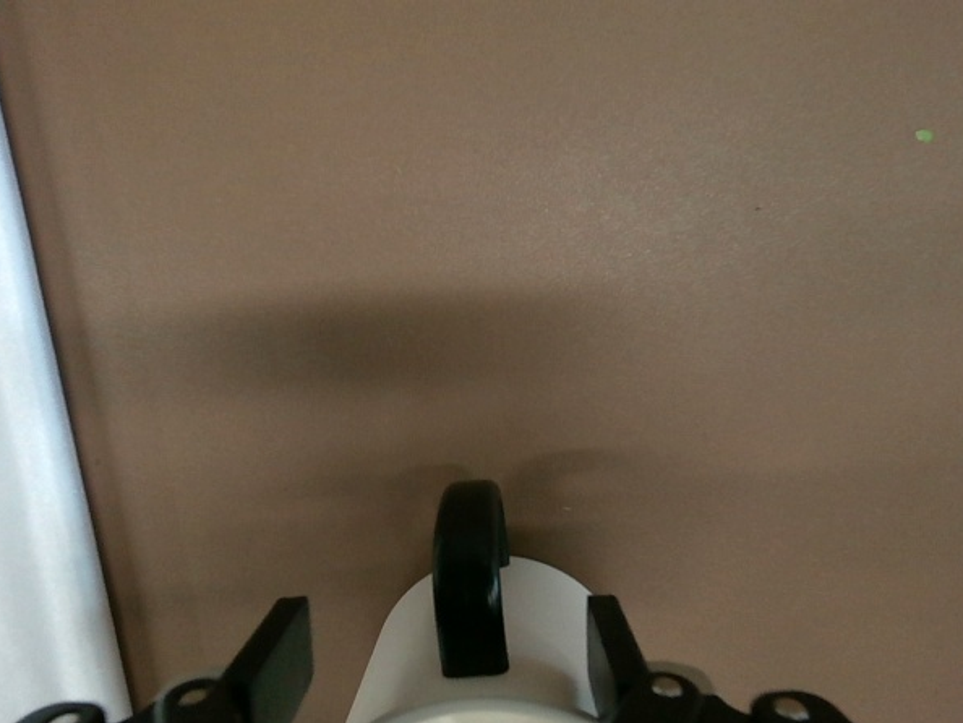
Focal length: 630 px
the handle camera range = 15.0 cm
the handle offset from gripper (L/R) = right: 0.7 cm
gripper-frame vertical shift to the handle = up: 2.4 cm
